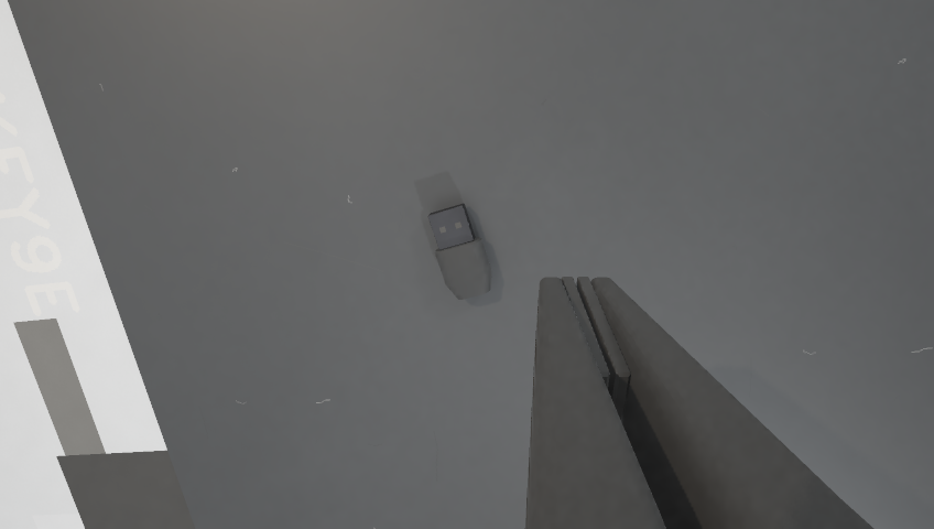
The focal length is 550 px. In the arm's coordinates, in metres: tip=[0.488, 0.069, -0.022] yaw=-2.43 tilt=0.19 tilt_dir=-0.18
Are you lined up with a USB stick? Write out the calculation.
USB stick: pixel (460, 252)
Where the gripper would land: (558, 233)
Gap right in the image ≈ -0.031 m
Gap up in the image ≈ -0.005 m
Image right, in the arm's axes = (cos(yaw), sin(yaw)) = (cos(-2.43), sin(-2.43)) = (-0.757, -0.653)
Image up, in the arm's axes = (-sin(yaw), cos(yaw)) = (0.653, -0.757)
Move = gap right × image right + gap up × image up = -0.031 × (-0.757, -0.653) + (-0.005) × (0.653, -0.757) = (0.020, 0.024) m
Target = tip + move = (0.488, 0.069) + (0.020, 0.024) = (0.508, 0.093) m
Distance to move = √(0.020² + 0.024²) = 0.031 m
Lined up (within 0.02 m)? 0.031 ≥ 0.02, so no
